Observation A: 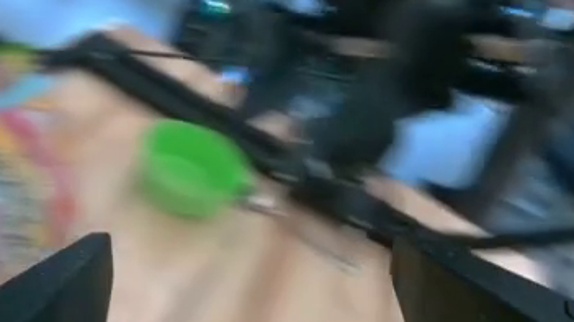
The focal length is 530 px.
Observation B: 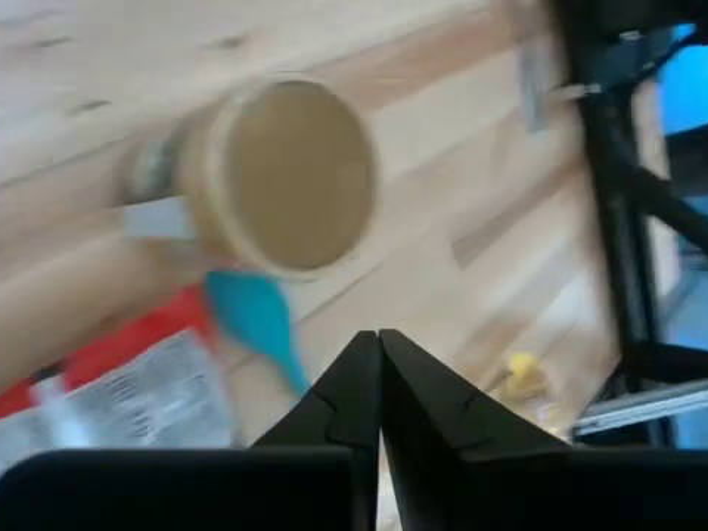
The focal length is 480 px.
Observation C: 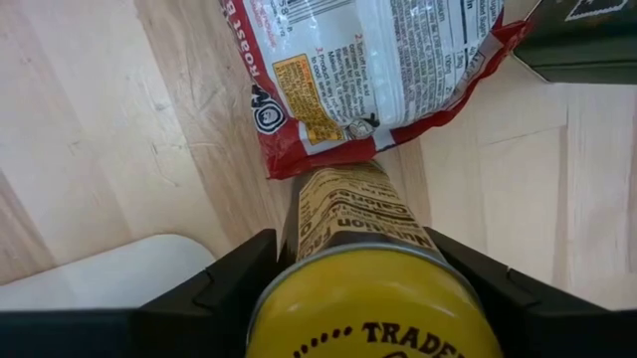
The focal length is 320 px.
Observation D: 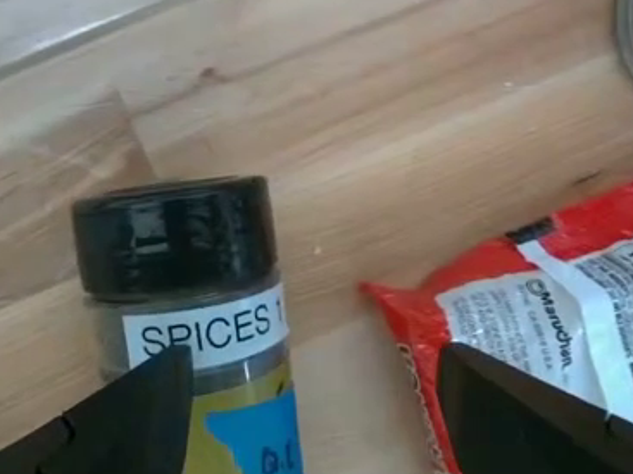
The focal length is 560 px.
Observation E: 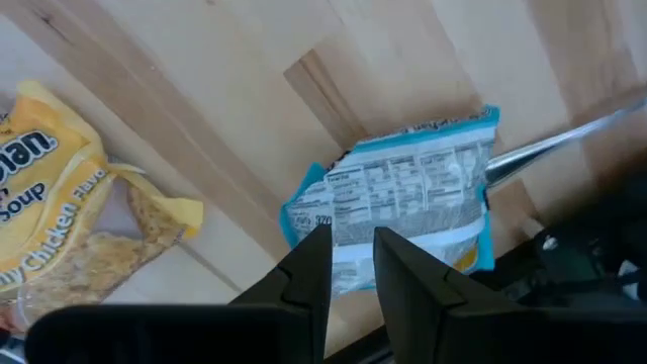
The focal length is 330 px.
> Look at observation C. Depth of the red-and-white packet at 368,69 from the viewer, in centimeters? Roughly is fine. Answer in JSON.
{"value_cm": 11}
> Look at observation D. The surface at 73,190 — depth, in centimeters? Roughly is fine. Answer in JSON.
{"value_cm": 14}
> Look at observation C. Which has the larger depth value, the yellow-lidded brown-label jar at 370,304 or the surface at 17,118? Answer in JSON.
{"value": "surface at 17,118"}
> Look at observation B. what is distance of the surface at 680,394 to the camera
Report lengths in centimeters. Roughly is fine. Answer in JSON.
{"value_cm": 48}
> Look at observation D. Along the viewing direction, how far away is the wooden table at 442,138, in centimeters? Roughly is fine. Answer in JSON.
{"value_cm": 17}
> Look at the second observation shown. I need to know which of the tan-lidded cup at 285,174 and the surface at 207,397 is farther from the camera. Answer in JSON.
{"value": "surface at 207,397"}
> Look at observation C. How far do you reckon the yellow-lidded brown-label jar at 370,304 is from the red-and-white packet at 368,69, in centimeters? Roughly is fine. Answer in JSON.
{"value_cm": 8}
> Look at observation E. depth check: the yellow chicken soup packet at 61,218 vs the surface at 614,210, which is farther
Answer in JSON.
{"value": "surface at 614,210"}
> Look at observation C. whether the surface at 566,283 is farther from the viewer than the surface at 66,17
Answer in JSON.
{"value": true}
